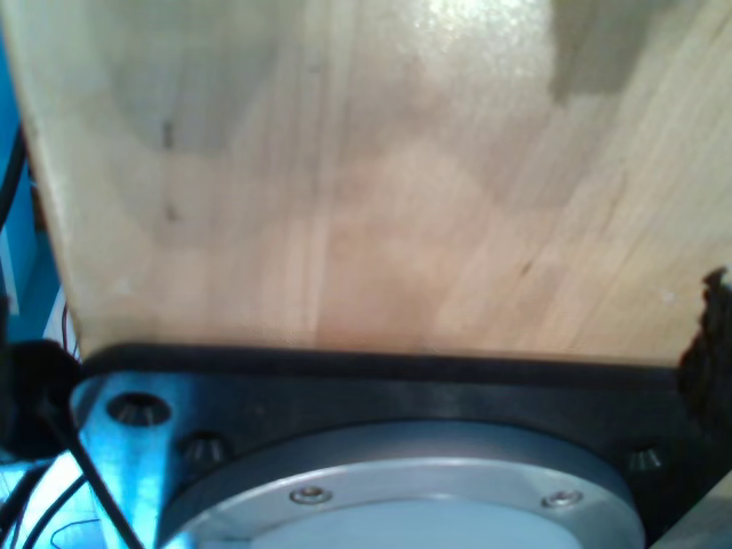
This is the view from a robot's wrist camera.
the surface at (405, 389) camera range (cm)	13.4
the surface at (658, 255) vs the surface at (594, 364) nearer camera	surface at (658, 255)
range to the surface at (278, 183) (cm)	10.3
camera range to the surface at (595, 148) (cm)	10.2
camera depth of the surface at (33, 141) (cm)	9.6
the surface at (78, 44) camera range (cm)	8.7
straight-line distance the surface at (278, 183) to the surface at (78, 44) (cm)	3.2
